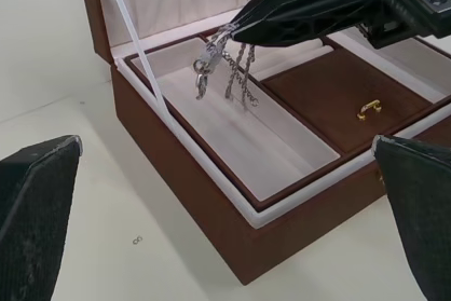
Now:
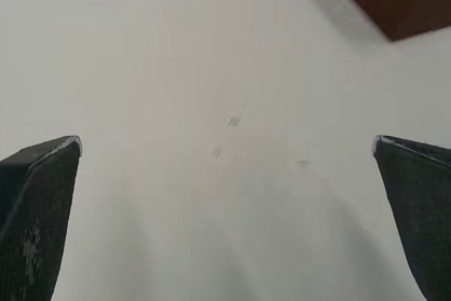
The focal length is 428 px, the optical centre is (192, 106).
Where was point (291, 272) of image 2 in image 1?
out of view
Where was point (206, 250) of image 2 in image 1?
out of view
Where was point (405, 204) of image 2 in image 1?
on the gripper
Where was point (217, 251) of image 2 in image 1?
out of view
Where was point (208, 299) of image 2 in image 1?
out of view
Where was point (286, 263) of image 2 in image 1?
out of view
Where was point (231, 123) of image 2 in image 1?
out of view
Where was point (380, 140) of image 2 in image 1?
on the gripper
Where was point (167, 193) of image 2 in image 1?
out of view
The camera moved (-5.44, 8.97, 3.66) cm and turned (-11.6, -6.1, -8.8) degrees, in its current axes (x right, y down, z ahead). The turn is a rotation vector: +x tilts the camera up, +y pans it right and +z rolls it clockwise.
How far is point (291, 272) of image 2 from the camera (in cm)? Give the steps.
In image 1: out of view, so can't triangulate
Estimated depth ≈ 14.1 cm
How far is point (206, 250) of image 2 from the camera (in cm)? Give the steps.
In image 1: out of view, so can't triangulate
Estimated depth ≈ 14.6 cm
